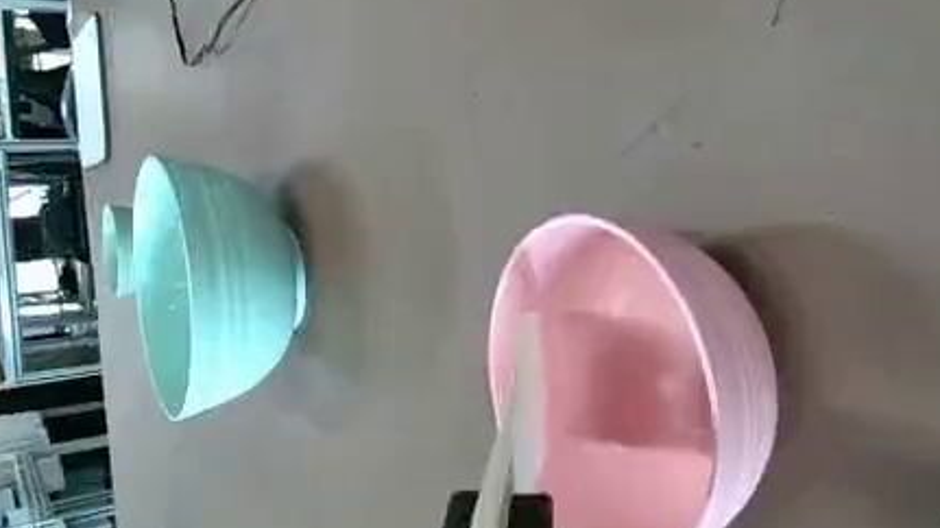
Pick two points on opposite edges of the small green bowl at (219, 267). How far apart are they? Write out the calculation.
Real size ≈ 16.7 cm
Opposite edges: (206, 168), (235, 397)
Size in the image = sqrt((235 - 206)^2 + (397 - 168)^2) = 231 px
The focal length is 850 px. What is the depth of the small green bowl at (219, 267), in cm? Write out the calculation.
Depth = focal length * real size / size in the image = 850 * 16.7 / 231 = 61.5 cm
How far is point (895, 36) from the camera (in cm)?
24.0
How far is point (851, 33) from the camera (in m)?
0.25
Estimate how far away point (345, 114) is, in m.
0.56
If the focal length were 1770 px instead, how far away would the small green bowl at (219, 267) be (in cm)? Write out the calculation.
Depth = focal length * real size / size in the image = 1770 * 16.7 / 231 = 128.0 cm
